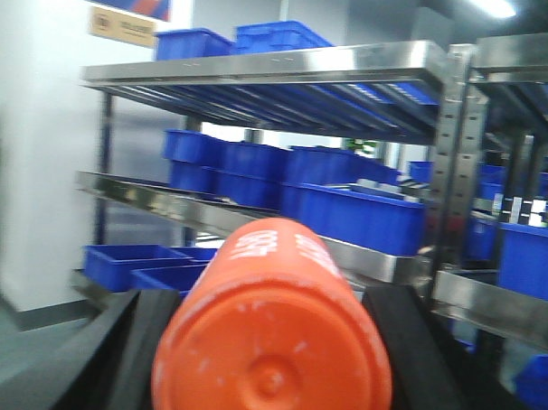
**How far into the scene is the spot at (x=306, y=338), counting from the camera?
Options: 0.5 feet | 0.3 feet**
0.3 feet

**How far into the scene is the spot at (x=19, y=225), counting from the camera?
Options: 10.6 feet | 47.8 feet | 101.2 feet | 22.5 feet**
10.6 feet

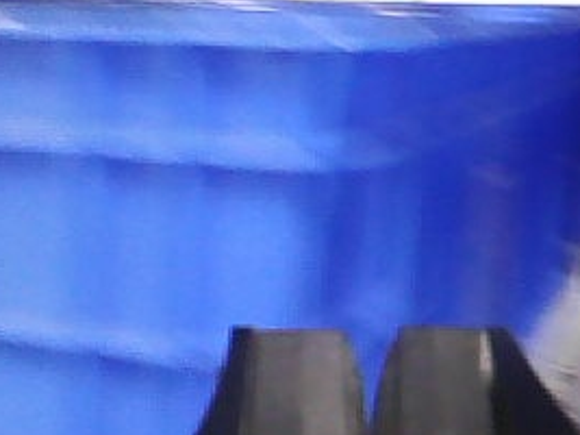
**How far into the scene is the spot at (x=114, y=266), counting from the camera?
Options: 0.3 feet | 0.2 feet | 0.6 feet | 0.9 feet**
0.9 feet

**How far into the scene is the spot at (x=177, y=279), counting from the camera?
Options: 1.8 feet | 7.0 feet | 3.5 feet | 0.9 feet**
0.9 feet

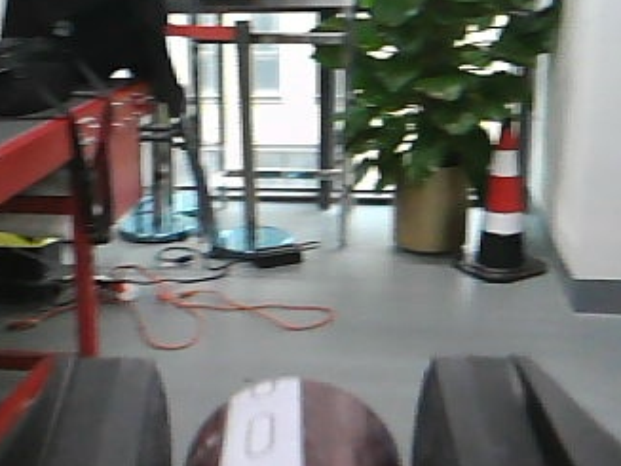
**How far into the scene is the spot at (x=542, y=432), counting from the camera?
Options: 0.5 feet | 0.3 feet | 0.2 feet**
0.3 feet

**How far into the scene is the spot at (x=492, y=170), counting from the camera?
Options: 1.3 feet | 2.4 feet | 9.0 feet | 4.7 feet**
9.0 feet

